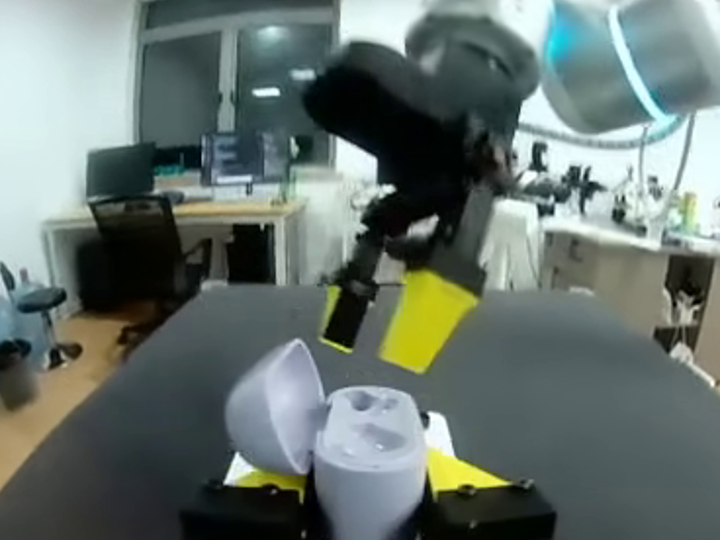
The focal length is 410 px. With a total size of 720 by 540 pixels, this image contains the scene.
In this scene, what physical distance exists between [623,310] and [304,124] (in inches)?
90.60

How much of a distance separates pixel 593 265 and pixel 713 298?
63.6 centimetres

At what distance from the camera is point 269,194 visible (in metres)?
2.334

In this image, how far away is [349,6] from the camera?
2408mm

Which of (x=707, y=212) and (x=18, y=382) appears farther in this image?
(x=707, y=212)

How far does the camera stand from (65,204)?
7.380 feet

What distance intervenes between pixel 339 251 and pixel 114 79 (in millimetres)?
2260

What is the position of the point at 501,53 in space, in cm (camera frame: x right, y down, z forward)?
(8.6, -13.4, 21.8)

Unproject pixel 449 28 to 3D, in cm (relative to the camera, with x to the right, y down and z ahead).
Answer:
(5.4, -15.0, 21.8)

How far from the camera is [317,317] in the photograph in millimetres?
550

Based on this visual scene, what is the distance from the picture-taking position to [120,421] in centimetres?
29.8

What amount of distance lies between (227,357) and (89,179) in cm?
255.4

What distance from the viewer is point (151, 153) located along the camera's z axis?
2332 millimetres

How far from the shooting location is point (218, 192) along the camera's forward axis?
2334mm

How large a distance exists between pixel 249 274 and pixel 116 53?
2188mm

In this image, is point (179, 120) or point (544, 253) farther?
point (179, 120)

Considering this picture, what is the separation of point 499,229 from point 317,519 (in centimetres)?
115.1

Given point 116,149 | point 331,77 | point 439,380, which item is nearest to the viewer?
point 331,77

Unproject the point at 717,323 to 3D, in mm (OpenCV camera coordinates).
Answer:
(1543, 206, 1271)

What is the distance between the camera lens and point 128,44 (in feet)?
8.544

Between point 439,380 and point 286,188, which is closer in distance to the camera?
point 439,380

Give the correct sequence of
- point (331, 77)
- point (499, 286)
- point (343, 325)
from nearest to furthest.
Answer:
point (331, 77) → point (343, 325) → point (499, 286)

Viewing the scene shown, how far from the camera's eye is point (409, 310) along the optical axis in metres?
0.162
